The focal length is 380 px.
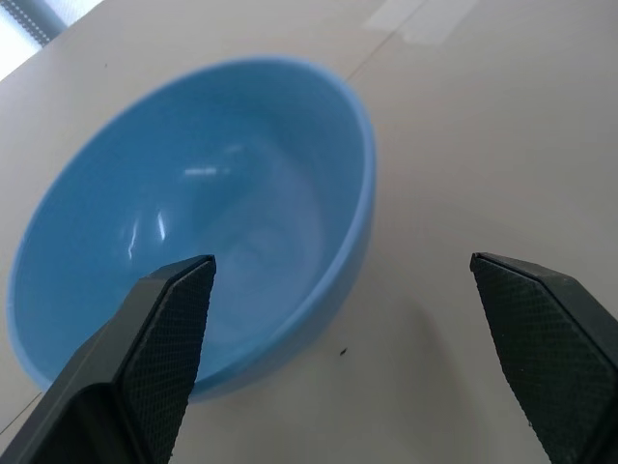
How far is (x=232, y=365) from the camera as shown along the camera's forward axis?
0.097 meters

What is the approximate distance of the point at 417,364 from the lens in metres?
0.125

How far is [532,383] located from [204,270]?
7.7 centimetres

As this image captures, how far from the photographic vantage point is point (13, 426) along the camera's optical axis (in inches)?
7.43

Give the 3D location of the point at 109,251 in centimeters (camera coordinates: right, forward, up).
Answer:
(-9.2, 17.5, -0.9)

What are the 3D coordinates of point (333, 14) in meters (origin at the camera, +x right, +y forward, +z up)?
(0.019, 0.298, 0.173)

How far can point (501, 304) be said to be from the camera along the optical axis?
0.089m

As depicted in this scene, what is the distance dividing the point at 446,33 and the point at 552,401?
0.239 metres

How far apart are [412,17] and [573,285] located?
0.250 m

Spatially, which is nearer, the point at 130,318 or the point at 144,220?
the point at 130,318

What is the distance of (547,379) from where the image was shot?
7.1 centimetres

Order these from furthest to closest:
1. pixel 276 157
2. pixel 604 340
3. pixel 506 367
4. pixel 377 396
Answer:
pixel 276 157 > pixel 377 396 > pixel 506 367 > pixel 604 340

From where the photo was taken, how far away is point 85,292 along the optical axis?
0.160m

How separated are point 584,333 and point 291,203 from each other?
12.5cm

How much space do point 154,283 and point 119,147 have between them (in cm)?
12.8

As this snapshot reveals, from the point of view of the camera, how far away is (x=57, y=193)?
0.543 ft

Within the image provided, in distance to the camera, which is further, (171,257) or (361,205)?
(171,257)

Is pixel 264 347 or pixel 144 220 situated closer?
pixel 264 347

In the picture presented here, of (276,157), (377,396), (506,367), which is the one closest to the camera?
(506,367)

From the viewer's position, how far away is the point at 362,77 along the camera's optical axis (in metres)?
0.246

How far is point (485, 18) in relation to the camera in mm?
236

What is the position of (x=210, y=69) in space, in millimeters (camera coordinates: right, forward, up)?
(-43, 164, 71)

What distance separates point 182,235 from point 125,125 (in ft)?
0.190
